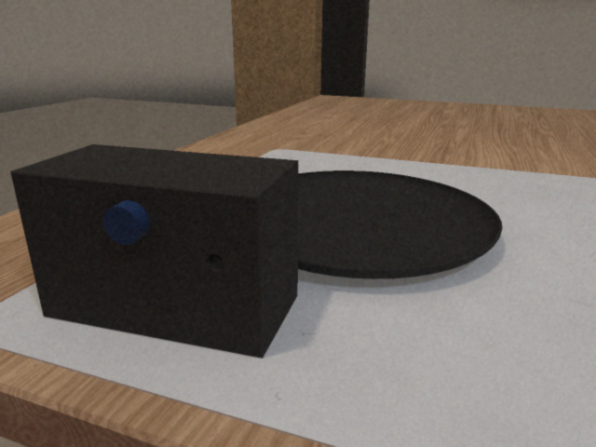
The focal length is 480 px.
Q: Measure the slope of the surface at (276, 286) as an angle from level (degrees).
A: 90
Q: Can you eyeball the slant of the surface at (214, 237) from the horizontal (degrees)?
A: 90
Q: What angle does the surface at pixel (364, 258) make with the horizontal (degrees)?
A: 0
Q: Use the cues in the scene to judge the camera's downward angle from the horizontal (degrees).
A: 22
